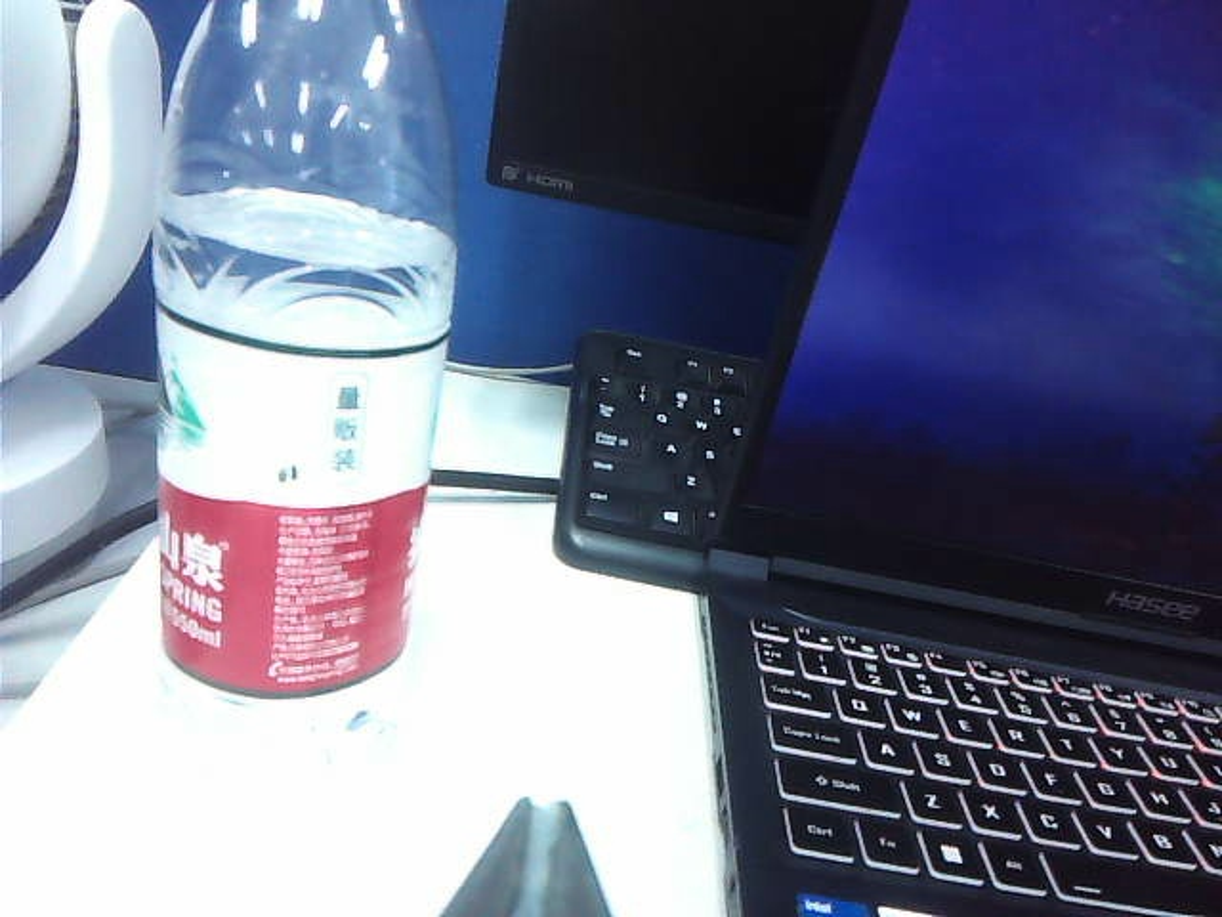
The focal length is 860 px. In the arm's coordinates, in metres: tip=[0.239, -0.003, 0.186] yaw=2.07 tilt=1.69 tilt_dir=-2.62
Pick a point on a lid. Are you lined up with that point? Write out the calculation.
Lid: pixel (1012, 287)
Going straight down, the gripper lands: below the image
Offset right in the image ~ 0.126 m
Offset up in the image ~ 0.206 m
Image right, in the arm's axes = (cos(yaw), sin(yaw)) = (cos(2.07), sin(2.07)) = (-0.479, 0.878)
Image up, in the arm's axes = (-sin(yaw), cos(yaw)) = (-0.878, -0.479)
Move = offset right * image right + offset up * image up = 0.126 * (-0.479, 0.878) + 0.206 * (-0.878, -0.479) = (-0.241, 0.012) m
Target = tip + move = (0.239, -0.003) + (-0.241, 0.012) = (-0.002, 0.009) m
Distance to move = sqrt((-0.241)**2 + 0.012**2) = 0.241 m
Lined up (within 0.02 m)? 0.241 >= 0.02, so no
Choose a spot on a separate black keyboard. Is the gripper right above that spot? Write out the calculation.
Separate black keyboard: pixel (650, 449)
Going straight down, the gripper lands: below the image
Offset right in the image ~ 0.028 m
Offset up in the image ~ 0.294 m
Image right, in the arm's axes = (cos(yaw), sin(yaw)) = (cos(2.07), sin(2.07)) = (-0.479, 0.878)
Image up, in the arm's axes = (-sin(yaw), cos(yaw)) = (-0.878, -0.479)
Move = offset right * image right + offset up * image up = 0.028 * (-0.479, 0.878) + 0.294 * (-0.878, -0.479) = (-0.272, -0.116) m
Target = tip + move = (0.239, -0.003) + (-0.272, -0.116) = (-0.033, -0.119) m
Distance to move = sqrt((-0.272)**2 + (-0.116)**2) = 0.296 m
Lined up (within 0.02 m)? 0.296 >= 0.02, so no
